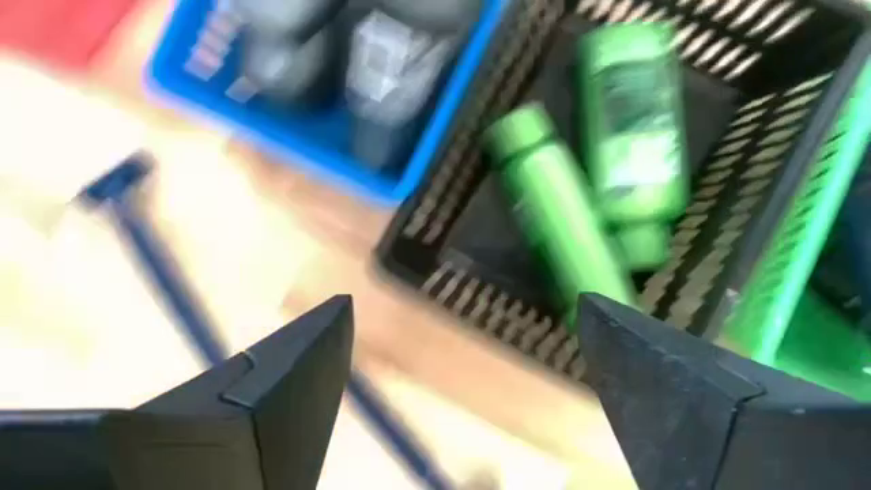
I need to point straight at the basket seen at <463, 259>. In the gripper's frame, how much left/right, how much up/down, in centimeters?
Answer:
right: 0.3 cm; down: 2.3 cm
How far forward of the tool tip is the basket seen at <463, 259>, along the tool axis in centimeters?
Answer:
9.3 cm
